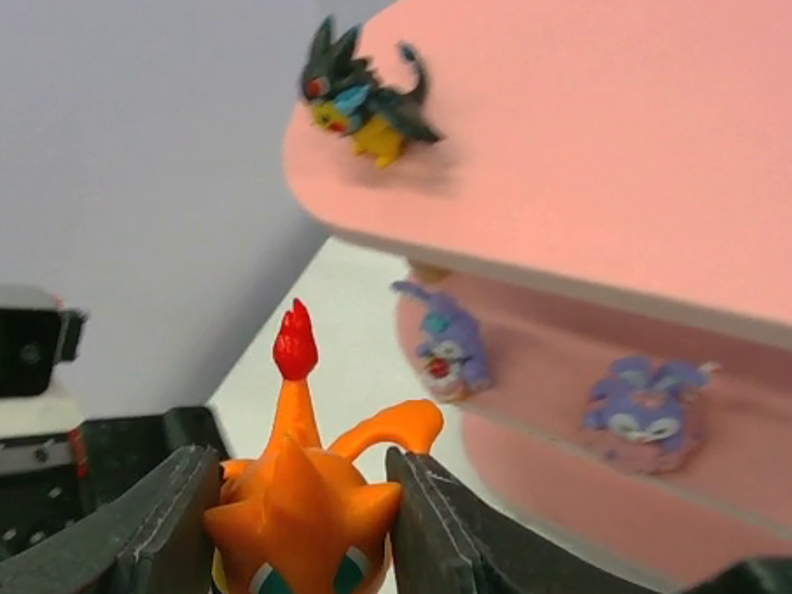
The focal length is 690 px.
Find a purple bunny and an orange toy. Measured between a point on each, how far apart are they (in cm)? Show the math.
Purple bunny: pixel (455, 357), depth: about 40.6 cm
Orange toy: pixel (299, 526), depth: about 12.4 cm
Offset across the image: about 9.2 cm
Depth offset = 40.6 - 12.4 = 28.2 cm
Total distance = sqrt(offset across the image^2 + depth offset^2) = sqrt(9.2^2 + 28.2^2) = 29.7 cm
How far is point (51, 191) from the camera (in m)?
0.669
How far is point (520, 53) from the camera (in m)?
0.317
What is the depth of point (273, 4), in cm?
77.2
